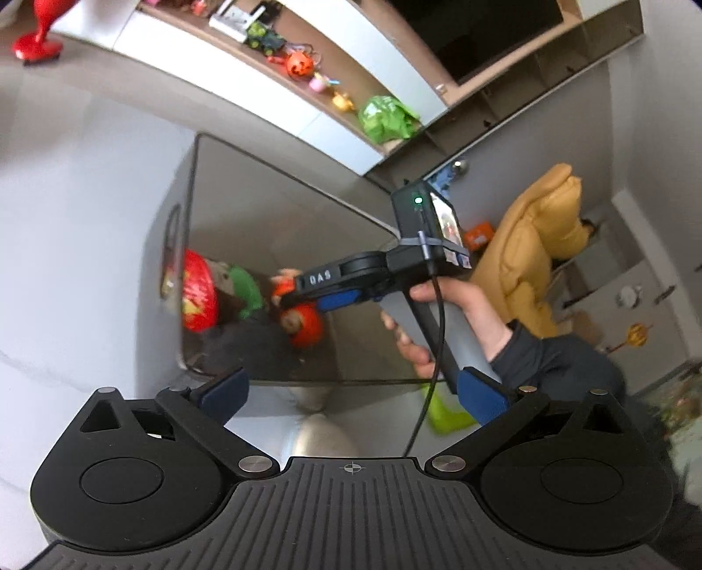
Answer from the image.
In this image, the depth of pixel (104, 296) is roughly 0.7ft.
Looking at pixel (201, 80) and pixel (295, 155), what sits nearer the lens is pixel (201, 80).
From the viewpoint of this photo, pixel (536, 46) is 4.6ft away.
The range from the camera to pixel (416, 131) is 6.5ft.
Between pixel (228, 89) and pixel (290, 134), the one that lies farther from the camera is pixel (290, 134).
Measured in 3D, the distance from pixel (416, 131) to pixel (228, 89) is 4.0ft.
